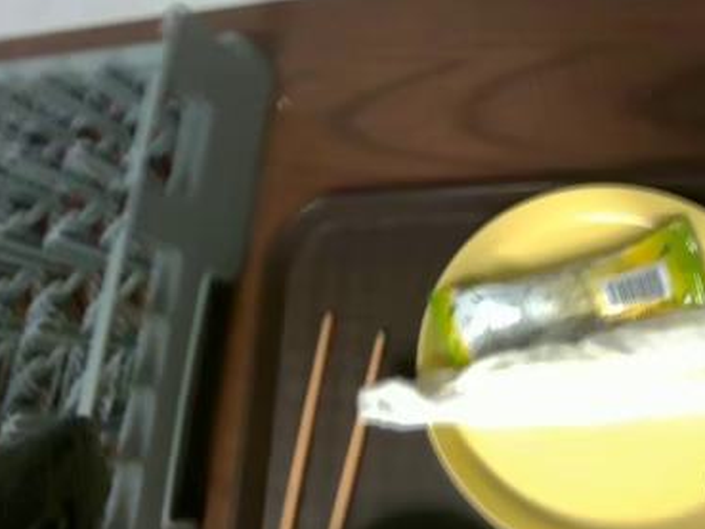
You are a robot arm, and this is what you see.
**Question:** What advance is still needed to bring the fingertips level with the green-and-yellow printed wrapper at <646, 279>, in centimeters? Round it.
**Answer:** 20

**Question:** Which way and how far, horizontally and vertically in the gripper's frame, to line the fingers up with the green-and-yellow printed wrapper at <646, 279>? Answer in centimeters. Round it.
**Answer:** 12 right and 7 down

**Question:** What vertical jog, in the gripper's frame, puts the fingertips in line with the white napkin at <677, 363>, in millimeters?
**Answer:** 101 down

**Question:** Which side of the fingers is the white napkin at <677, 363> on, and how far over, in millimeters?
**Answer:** 130 right

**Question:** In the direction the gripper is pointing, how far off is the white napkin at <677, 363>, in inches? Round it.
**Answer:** 7

